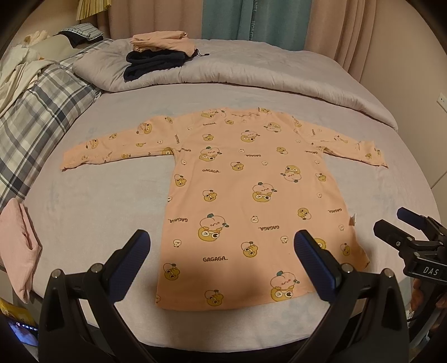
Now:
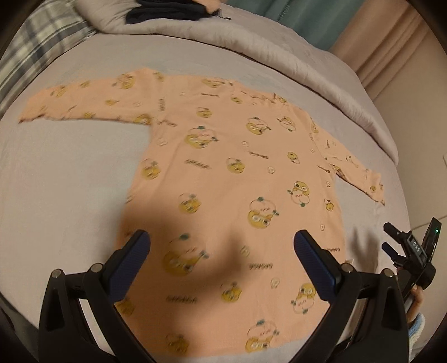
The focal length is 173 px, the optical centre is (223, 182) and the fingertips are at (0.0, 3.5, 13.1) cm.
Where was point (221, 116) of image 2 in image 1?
[220, 136]
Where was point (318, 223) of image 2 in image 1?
[315, 193]
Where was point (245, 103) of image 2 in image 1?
[237, 122]
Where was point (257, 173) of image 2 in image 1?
[254, 167]
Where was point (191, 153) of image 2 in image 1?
[205, 165]
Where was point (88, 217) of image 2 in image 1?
[141, 217]
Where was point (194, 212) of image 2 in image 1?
[213, 200]
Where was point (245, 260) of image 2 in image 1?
[257, 225]
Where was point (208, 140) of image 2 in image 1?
[215, 154]
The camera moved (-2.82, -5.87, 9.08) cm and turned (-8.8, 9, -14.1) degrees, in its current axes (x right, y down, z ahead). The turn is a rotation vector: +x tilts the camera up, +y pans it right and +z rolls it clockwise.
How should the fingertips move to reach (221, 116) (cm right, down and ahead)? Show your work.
Same point in image 1: (220, 136)
Lens distortion: too large to triangulate
Estimated depth ≈ 27.4 cm
Right of the camera ≈ -0.5 cm
Down from the camera ≈ -11.2 cm
Offset = (right, down, depth) − fingertips = (-0.5, -11.2, 27.4) − (0.0, 3.5, 13.1) = (-0.5, -14.7, 14.3) cm
Is that point where the fingertips would close? no
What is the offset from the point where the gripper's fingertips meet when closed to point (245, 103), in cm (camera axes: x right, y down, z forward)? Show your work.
Same point in image 1: (237, 122)
Lens distortion: small
Without the rotation = (237, 122) rotated by (8.8, -9, 14.1) degrees = (228, 93)
Disparity in x = 228 − 245 = -17 px
Pixels from centre = 228 − 223 = 5 px
Depth = (focal length × move right − pixels from centre × move ahead) / disparity = (173 × (-2.82) − 5 × 9.08) / (-17) = (-487.86 − 45.4) / (-17) = -533.26 / (-17) = 31.4 cm
Right of the camera ≈ 4.4 cm
Down from the camera ≈ -15.7 cm
Offset = (right, down, depth) − fingertips = (4.4, -15.7, 31.4) − (0.0, 3.5, 13.1) = (4.4, -19.2, 18.3) cm
Is that point where the fingertips would close? no
